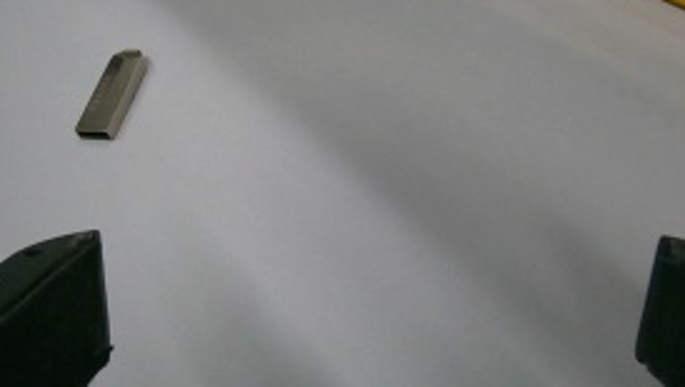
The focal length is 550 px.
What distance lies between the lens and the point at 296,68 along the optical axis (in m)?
0.183

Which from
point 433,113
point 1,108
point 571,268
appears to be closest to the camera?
point 571,268

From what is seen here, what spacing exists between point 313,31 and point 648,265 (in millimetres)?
127

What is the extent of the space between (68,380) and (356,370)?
2.75 inches

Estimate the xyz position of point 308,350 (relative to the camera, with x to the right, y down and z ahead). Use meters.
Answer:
(-0.008, 0.038, 0.131)

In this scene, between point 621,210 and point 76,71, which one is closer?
point 621,210

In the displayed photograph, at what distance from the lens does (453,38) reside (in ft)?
0.598

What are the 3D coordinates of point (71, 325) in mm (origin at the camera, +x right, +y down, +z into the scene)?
(-38, 18, 73)

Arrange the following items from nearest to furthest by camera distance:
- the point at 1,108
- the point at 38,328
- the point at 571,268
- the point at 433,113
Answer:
the point at 38,328, the point at 571,268, the point at 433,113, the point at 1,108

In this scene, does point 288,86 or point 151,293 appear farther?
point 288,86

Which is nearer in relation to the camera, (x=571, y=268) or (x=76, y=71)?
(x=571, y=268)

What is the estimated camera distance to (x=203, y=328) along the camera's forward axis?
136 millimetres

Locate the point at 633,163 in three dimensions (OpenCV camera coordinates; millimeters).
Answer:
(78, -8, 149)

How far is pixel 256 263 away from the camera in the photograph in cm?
14.5

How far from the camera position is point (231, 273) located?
0.144 meters

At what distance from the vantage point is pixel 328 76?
0.180m

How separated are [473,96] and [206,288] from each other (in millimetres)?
97

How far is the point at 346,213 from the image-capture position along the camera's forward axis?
5.94 inches

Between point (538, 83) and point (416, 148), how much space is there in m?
0.044

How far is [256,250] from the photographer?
147 mm

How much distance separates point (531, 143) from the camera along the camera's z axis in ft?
0.515

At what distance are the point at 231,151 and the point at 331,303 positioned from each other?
6.0 centimetres
